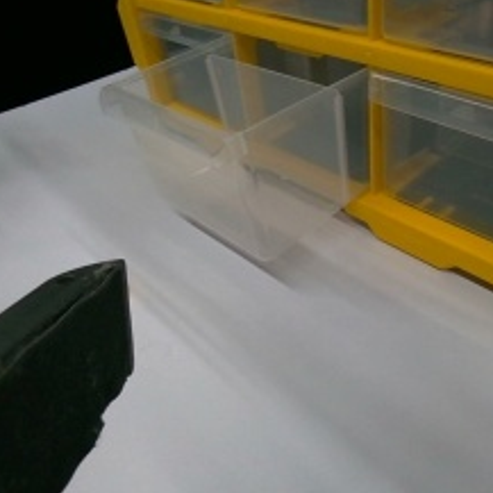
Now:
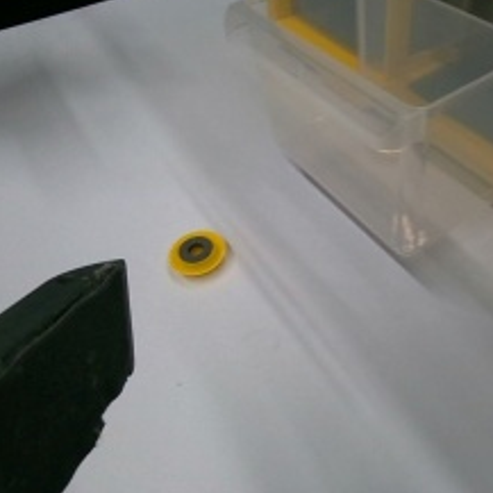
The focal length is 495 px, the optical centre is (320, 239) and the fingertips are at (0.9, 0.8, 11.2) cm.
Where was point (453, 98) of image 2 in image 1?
[263, 126]
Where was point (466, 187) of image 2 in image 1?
[310, 204]
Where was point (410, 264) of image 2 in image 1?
[275, 272]
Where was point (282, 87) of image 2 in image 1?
[156, 147]
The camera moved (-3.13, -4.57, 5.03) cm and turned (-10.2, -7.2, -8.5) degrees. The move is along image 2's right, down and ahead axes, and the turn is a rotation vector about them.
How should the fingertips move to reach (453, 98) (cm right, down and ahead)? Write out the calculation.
In image 1: (263, 126)
Lens distortion: small
Without the rotation = (263, 126) rotated by (10.2, 7.2, 8.5) degrees = (349, 26)
Disparity in x = 349 - 453 = -104 px
Pixels from centre = 349 - 320 = 29 px
Depth = (focal length * move right - pixels from centre * move ahead) / disparity = (495 * (-3.13) - 29 * 5.03) / (-104) = (-1549.35 - 145.87) / (-104) = -1695.22 / (-104) = 16.3 cm
Right of the camera = (x - centre x) * depth / focal length = (453 - 320) * 16.3 / 495 = 4.4 cm
Down from the camera = (y - centre y) * depth / focal length = (98 - 239) * 16.3 / 495 = -4.6 cm
Offset = (right, down, depth) - fingertips = (4.4, -4.6, 16.3) - (0.9, 0.8, 11.2) = (3.5, -5.4, 5.1) cm
Would the fingertips close on that exact spot? no
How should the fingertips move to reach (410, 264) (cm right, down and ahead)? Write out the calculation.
In image 1: (275, 272)
Lens distortion: small
Without the rotation = (275, 272) rotated by (10.2, 7.2, 8.5) degrees = (339, 181)
Disparity in y = 181 - 264 = -83 px
Pixels from centre = 181 - 239 = -58 px
Depth = (focal length * move down - pixels from centre * move ahead) / disparity = (495 * (-4.57) - (-58) * 5.03) / (-83) = (-2262.15 - (-291.74)) / (-83) = -1970.41 / (-83) = 23.7 cm
Right of the camera = (x - centre x) * depth / focal length = (410 - 320) * 23.7 / 495 = 4.3 cm
Down from the camera = (y - centre y) * depth / focal length = (264 - 239) * 23.7 / 495 = 1.2 cm
Offset = (right, down, depth) - fingertips = (4.3, 1.2, 23.7) - (0.9, 0.8, 11.2) = (3.4, 0.4, 12.5) cm
Would the fingertips close on that exact spot? no
